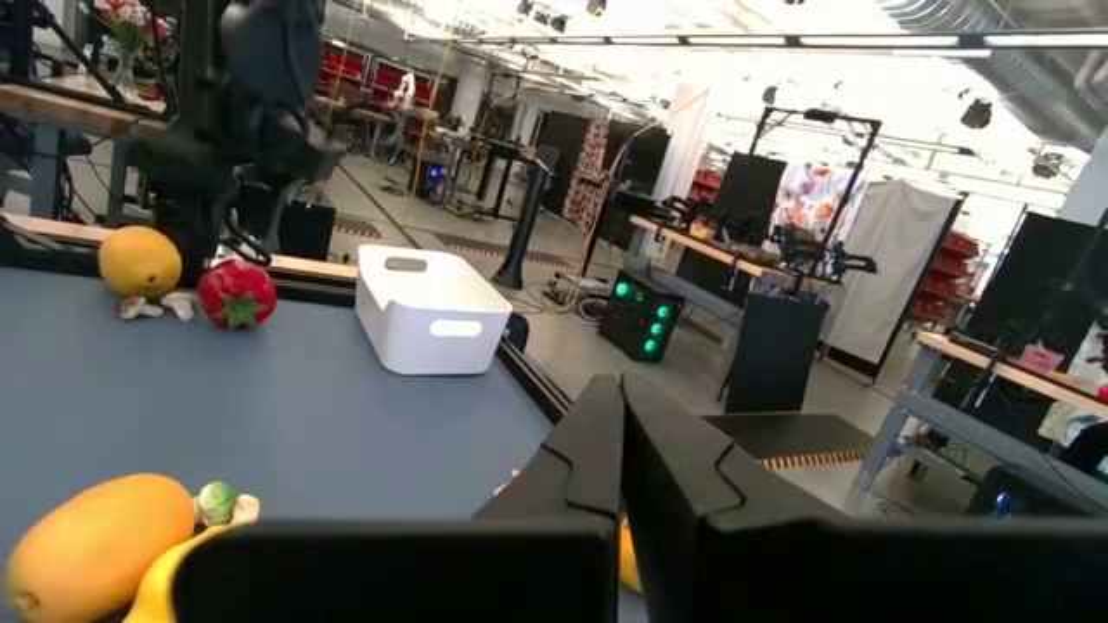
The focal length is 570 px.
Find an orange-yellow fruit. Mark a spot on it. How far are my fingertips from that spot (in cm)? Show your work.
Where the fingertips would meet: pixel (606, 405), depth ≈ 10.9 cm
Orange-yellow fruit: pixel (90, 547), depth ≈ 24.4 cm
Forward = object depth − fingertip depth = 24.4 − 10.9 = 13.5 cm
Right of the fingertips ≈ -21.2 cm
Down from the fingertips ≈ 8.5 cm
Distance = √(forward² + right² + down²) = √(13.5² + (-21.2)² + 8.5²) = 26.5 cm
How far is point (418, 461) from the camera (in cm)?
45.7
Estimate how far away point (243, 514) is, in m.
0.321
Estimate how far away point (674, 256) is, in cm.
423.5
